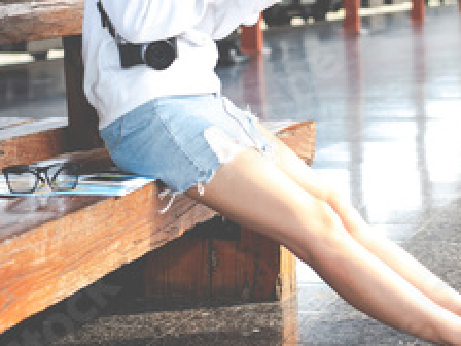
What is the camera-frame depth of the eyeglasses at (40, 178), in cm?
279.3
